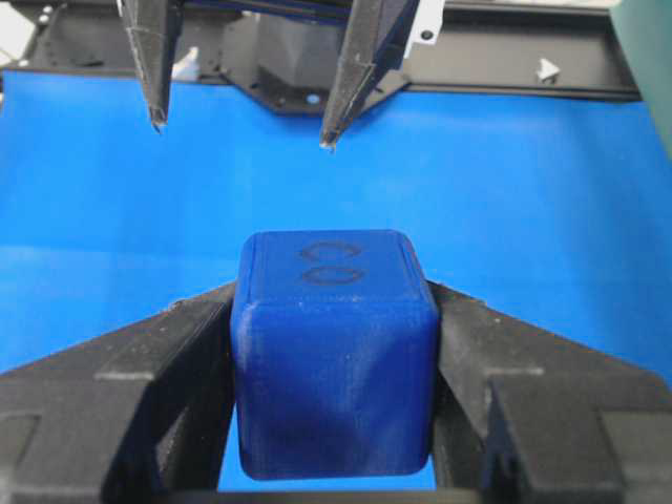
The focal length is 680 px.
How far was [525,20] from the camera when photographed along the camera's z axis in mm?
800

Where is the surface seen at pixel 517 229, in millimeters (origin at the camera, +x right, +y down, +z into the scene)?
(169, -28, 619)

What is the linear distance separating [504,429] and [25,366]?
63 mm

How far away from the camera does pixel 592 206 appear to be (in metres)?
0.640

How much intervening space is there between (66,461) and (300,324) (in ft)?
0.140

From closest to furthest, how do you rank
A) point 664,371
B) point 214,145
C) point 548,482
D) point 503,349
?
point 548,482 < point 503,349 < point 664,371 < point 214,145

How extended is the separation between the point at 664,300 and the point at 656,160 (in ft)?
0.560

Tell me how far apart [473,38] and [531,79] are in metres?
0.089

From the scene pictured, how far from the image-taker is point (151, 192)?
61.7cm

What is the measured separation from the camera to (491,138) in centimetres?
68.4

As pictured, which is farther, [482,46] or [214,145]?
[482,46]

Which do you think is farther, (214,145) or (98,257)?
(214,145)

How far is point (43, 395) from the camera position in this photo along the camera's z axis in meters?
0.082

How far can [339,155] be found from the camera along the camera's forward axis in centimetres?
65.9

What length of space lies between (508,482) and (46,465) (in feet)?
0.178

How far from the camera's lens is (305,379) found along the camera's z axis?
4.41 inches

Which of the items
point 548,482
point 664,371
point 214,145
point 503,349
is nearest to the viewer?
point 548,482

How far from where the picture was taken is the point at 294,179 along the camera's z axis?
2.095 feet

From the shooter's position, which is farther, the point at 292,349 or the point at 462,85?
the point at 462,85

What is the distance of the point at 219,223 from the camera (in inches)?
23.71

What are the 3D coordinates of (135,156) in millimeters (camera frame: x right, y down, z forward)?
(-183, -97, 640)

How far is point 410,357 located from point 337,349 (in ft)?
0.041

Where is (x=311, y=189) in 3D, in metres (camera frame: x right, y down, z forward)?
(-0.018, -0.065, 0.633)
